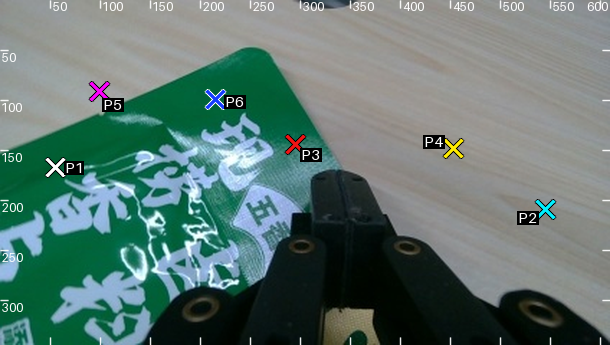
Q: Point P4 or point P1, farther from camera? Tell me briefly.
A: Point P4 is more distant.
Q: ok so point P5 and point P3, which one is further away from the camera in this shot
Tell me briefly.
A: It's point P5.
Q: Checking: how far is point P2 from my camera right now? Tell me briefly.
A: About 12.2 cm.
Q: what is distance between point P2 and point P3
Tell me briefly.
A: 10.2 cm or so.
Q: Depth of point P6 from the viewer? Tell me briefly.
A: Roughly 12.0 cm.
